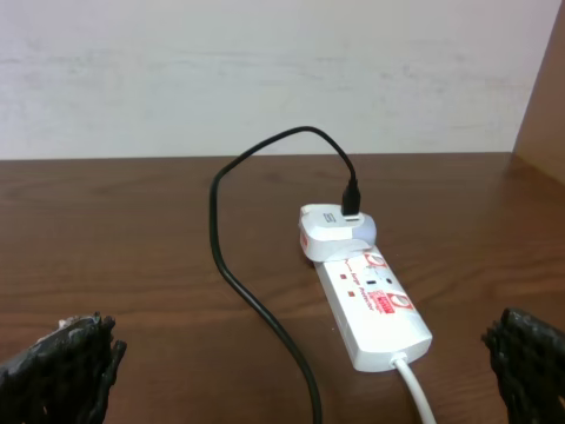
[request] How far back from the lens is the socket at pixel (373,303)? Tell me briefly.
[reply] Around 31 cm.
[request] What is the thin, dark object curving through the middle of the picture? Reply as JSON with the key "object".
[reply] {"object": "black cable"}
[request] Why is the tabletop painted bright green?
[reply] It isn't green; it's dark brown.
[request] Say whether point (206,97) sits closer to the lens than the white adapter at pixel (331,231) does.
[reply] Nope
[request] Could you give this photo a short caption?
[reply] Power strip on a wooden surface
